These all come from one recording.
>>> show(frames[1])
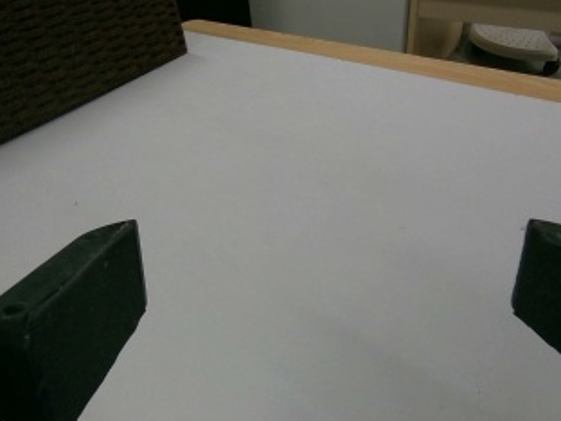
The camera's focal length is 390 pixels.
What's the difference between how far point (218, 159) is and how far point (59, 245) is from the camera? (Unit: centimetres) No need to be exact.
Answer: 6
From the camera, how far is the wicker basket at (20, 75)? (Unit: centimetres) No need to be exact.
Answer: 41
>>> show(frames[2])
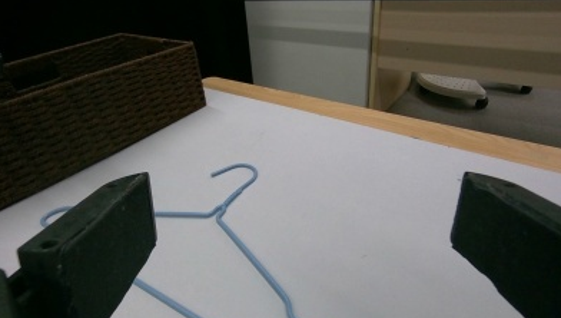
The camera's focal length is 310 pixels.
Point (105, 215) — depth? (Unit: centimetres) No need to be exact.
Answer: 7
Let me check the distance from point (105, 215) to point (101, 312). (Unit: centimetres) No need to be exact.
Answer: 2
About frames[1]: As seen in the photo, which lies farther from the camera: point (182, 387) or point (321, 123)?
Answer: point (321, 123)
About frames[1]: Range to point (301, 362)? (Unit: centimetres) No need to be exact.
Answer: 20
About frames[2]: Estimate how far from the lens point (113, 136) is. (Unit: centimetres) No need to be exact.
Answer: 47
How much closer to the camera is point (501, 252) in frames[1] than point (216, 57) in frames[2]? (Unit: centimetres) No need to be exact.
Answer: 126
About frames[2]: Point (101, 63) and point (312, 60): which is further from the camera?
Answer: point (312, 60)
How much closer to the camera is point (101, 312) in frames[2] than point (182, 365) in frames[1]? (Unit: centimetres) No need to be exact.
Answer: 14
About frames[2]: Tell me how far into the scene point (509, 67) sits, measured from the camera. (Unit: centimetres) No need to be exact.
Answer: 114
